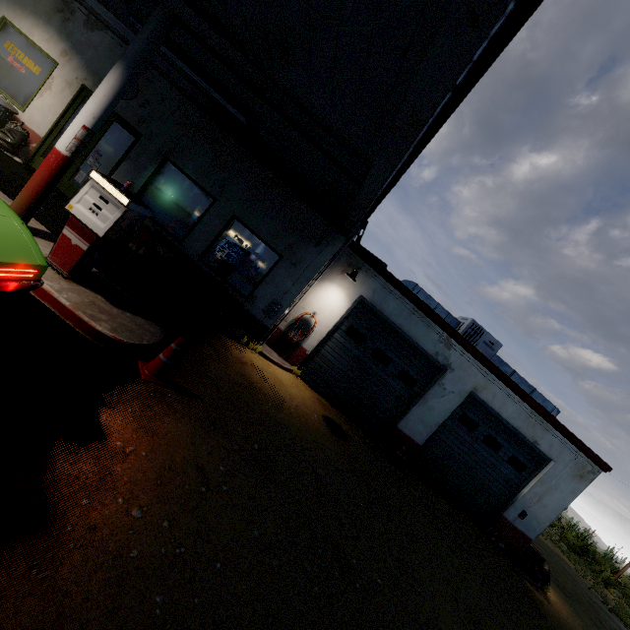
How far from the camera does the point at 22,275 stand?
3104mm

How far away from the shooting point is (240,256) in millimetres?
8594

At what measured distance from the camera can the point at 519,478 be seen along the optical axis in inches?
405

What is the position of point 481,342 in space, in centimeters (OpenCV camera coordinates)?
(562, 91, 1062)

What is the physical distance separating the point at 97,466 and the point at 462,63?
13.4ft

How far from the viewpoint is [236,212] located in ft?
27.7

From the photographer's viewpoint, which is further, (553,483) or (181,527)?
(553,483)

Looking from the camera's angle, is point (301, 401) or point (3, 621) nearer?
point (3, 621)

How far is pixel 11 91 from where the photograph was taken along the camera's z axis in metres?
8.19

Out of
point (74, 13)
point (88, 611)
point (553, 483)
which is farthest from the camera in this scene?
point (553, 483)

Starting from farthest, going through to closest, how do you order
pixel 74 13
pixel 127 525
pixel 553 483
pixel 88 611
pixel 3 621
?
1. pixel 553 483
2. pixel 74 13
3. pixel 127 525
4. pixel 88 611
5. pixel 3 621

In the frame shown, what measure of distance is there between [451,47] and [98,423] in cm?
422

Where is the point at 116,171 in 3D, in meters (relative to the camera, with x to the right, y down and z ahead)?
(-5.24, -3.79, 8.33)

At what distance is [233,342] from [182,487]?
5.16m

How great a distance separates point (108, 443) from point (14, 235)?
222cm

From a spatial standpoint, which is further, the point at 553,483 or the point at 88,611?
the point at 553,483

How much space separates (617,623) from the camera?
54.5ft

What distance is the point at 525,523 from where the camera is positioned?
10.2 metres

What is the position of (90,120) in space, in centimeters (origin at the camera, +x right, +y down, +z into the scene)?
(-326, -281, 456)

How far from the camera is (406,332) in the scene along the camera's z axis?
9648 mm

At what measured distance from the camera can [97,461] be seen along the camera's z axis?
2902 millimetres

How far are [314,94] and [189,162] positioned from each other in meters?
5.63

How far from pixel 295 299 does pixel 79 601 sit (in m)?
7.92
